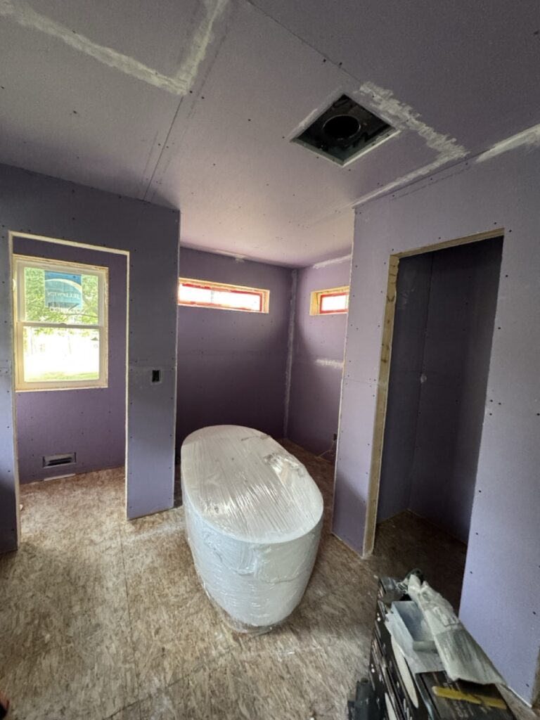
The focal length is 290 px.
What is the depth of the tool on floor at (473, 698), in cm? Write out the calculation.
Edge pixels: (432, 689), (506, 705)
True size ≈ 21.2 cm
Apparent size = √((506 − 432)² + (705 − 689)²) = 76 px
Depth = focal length × true size ÷ apparent size = 290 × 21.2 ÷ 76 = 80.9 cm
